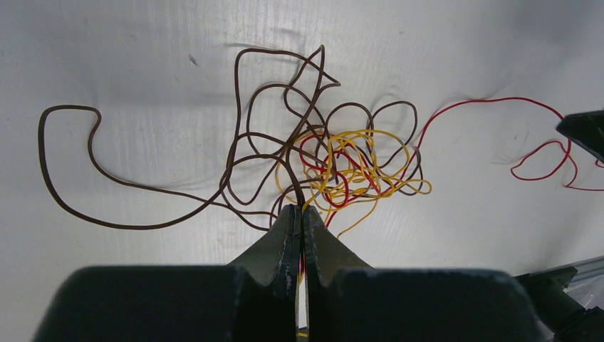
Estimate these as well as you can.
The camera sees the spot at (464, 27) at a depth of 23 centimeters.
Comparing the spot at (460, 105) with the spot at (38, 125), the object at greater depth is the spot at (460, 105).
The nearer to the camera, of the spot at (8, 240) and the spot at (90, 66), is the spot at (90, 66).
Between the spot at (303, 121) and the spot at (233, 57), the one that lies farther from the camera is the spot at (303, 121).
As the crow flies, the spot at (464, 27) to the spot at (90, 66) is 25 centimeters.
